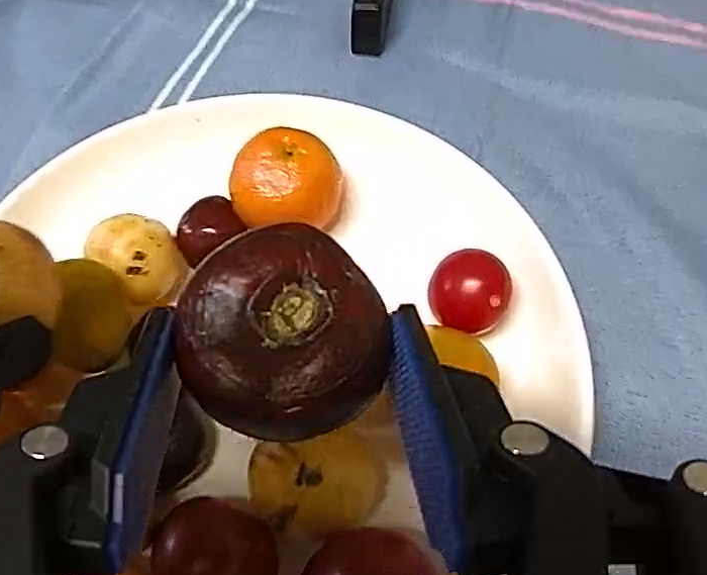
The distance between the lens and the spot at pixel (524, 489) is 8cm.
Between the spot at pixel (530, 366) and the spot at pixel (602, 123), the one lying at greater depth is the spot at pixel (602, 123).
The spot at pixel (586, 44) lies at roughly 30cm from the camera.
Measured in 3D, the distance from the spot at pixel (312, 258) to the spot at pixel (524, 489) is 6cm.
